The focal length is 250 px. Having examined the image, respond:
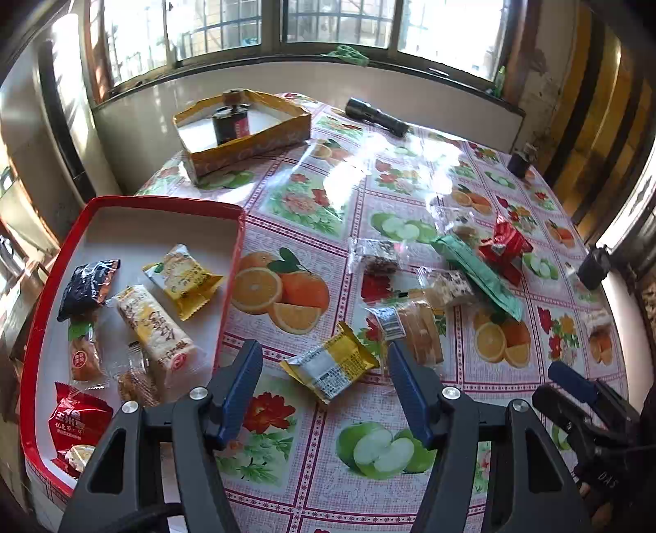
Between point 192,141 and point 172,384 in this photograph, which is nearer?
point 172,384

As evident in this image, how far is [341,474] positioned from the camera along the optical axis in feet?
0.48

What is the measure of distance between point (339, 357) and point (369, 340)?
4.0 centimetres

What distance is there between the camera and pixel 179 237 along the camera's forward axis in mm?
207

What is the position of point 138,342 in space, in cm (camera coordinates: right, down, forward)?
(-14.6, 5.1, 15.4)

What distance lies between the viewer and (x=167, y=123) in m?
1.12

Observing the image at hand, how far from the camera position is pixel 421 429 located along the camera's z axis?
68mm

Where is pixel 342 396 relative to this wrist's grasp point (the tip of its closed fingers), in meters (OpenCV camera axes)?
(0.014, 0.060, 0.055)

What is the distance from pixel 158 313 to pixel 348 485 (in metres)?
0.20

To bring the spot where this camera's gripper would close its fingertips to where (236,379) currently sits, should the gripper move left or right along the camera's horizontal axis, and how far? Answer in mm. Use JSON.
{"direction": "left", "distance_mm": 33}

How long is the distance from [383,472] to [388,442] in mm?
26

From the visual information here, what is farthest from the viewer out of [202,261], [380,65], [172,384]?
[380,65]

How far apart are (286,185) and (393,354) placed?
9.60 inches

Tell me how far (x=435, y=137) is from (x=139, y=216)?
611 millimetres

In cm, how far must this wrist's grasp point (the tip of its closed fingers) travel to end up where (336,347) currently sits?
6.3

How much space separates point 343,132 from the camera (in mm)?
406

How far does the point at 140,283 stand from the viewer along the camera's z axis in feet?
0.59

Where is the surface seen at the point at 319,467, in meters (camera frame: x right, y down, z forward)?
(-0.004, 0.142, 0.150)

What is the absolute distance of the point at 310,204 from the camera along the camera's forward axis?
0.28 metres

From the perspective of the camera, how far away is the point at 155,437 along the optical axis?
5.9 cm

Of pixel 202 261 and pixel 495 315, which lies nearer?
pixel 202 261

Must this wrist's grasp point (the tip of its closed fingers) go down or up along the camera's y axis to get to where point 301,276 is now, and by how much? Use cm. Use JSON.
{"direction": "up", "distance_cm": 3.5}

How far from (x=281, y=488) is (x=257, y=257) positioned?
0.20 m

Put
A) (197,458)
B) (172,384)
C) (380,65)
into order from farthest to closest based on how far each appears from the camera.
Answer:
(380,65) → (172,384) → (197,458)

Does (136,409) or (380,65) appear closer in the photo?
(136,409)

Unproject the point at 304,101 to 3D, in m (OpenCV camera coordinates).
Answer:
(-0.047, -0.405, 0.478)

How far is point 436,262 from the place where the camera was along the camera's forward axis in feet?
0.89
